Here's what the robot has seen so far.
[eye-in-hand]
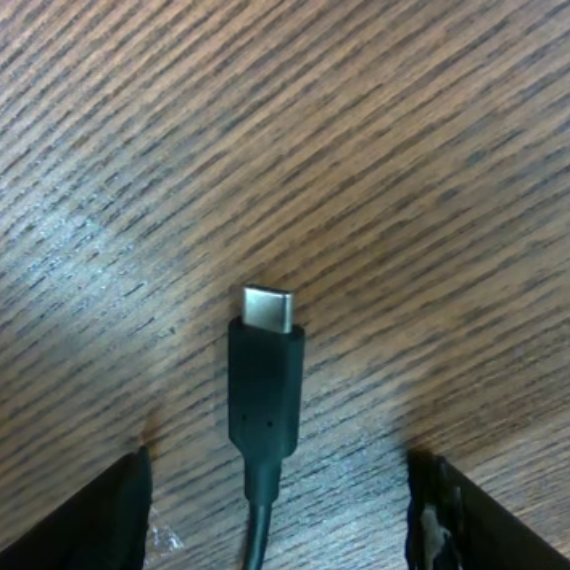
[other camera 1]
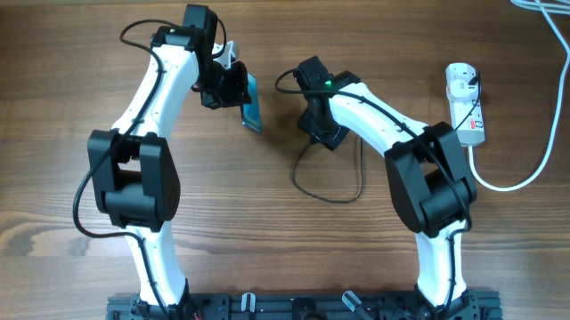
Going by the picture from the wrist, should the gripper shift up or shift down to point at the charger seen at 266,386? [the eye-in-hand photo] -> up
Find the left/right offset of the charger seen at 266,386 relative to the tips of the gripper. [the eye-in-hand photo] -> 3 mm left
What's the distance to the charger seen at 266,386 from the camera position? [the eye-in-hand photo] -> about 87 mm
